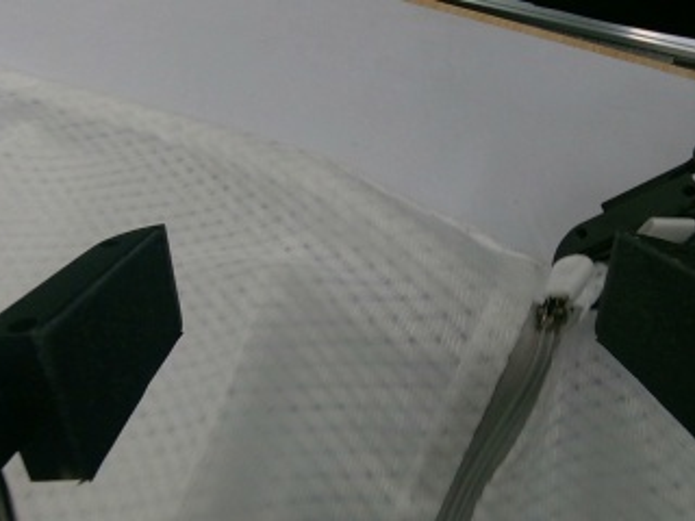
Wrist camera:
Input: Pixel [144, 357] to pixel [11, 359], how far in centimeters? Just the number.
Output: 2.3
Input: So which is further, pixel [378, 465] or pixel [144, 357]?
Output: pixel [378, 465]
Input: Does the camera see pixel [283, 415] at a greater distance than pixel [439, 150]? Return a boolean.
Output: false
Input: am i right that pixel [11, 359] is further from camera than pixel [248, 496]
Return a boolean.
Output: false
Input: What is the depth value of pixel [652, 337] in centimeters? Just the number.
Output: 7.6
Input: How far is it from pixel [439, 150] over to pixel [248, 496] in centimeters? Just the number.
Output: 15.7
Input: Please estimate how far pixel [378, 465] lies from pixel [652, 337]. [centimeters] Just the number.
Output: 9.5
